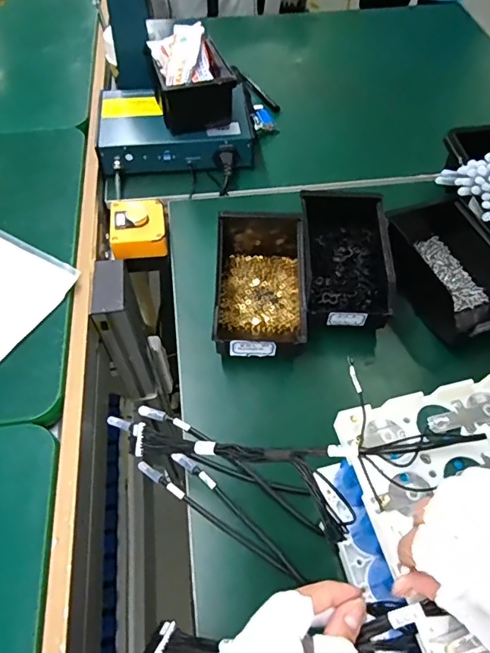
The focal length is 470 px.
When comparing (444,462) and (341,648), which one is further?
(444,462)

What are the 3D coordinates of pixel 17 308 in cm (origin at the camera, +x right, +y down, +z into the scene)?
(-25.6, -2.1, 52.9)

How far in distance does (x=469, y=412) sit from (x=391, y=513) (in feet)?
0.339

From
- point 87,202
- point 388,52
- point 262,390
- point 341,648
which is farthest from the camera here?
point 388,52

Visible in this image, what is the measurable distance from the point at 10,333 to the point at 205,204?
324 millimetres

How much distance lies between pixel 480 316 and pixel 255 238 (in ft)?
0.987

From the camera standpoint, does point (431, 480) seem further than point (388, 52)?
No

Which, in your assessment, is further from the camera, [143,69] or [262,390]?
[143,69]

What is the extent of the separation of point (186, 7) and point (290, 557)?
4.576 feet

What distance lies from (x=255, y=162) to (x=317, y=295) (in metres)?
0.275

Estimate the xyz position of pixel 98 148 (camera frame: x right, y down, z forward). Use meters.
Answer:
(-0.211, -0.257, 0.678)

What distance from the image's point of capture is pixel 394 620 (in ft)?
0.917

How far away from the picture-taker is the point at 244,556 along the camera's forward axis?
42.7 cm

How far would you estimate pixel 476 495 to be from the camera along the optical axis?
26.1cm

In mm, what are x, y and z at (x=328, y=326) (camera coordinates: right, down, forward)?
(97, 0, 549)

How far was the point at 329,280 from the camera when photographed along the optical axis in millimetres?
582

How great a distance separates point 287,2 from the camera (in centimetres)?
190.1

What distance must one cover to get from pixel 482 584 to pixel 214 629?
0.256 m

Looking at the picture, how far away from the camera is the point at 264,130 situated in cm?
77.2

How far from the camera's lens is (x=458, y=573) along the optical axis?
9.32 inches

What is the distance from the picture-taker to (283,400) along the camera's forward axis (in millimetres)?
550

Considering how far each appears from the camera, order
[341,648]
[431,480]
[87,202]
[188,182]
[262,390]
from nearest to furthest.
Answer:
[341,648]
[431,480]
[262,390]
[87,202]
[188,182]

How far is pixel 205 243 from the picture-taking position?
0.654 m
